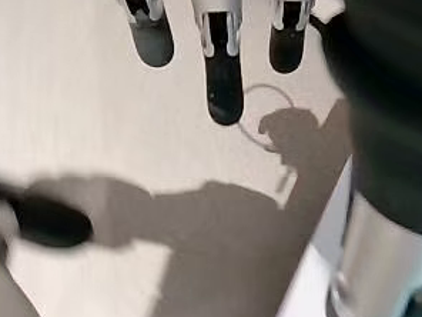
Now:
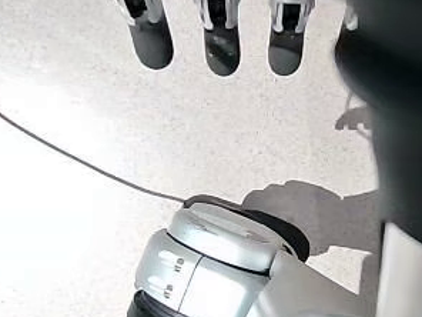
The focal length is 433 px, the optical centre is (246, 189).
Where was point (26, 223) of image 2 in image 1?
out of view
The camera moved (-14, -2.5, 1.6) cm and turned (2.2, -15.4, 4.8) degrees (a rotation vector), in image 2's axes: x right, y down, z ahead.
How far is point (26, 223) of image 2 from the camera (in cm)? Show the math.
Match in image 1: out of view, so can't triangulate
Depth by eye ≈ 58.0 cm
